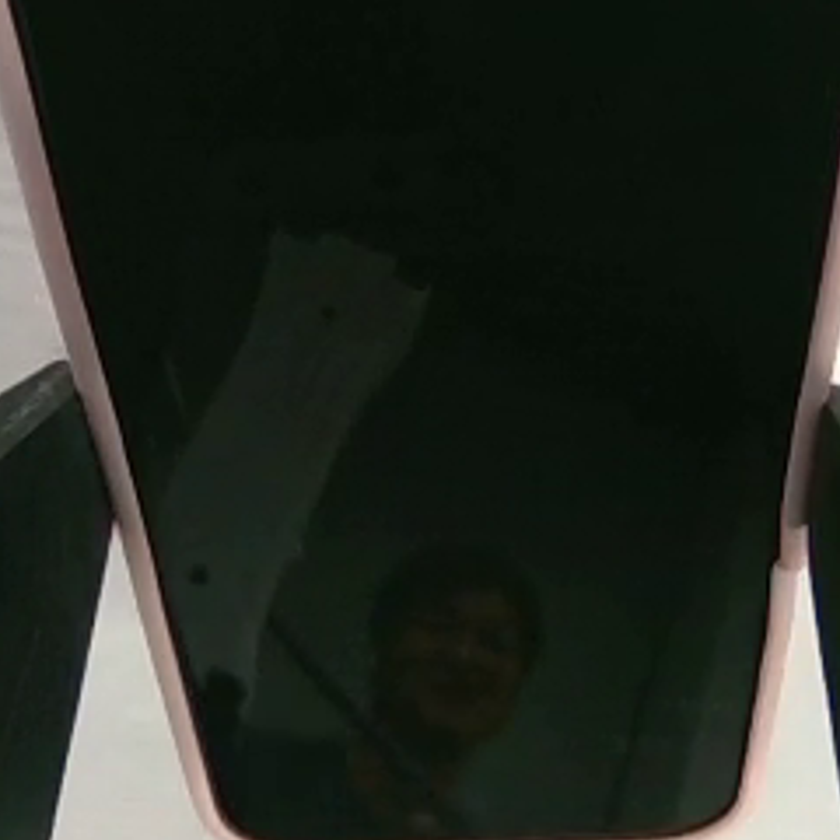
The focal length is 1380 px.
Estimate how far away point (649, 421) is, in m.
0.140
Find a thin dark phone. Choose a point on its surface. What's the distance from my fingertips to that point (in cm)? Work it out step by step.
Where the fingertips would meet: pixel (460, 409), depth ~ 14.9 cm
Thin dark phone: pixel (439, 110), depth ~ 11.9 cm
Forward = object depth - fingertip depth = 11.9 - 14.9 = -3.0 cm
Right of the fingertips ~ -0.1 cm
Down from the fingertips ~ -2.9 cm
Total distance = sqrt(forward**2 + right**2 + down**2) = sqrt((-3.0)**2 + (-0.1)**2 + (-2.9)**2) = 4.2 cm
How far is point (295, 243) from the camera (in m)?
0.127
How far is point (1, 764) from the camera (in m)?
0.113
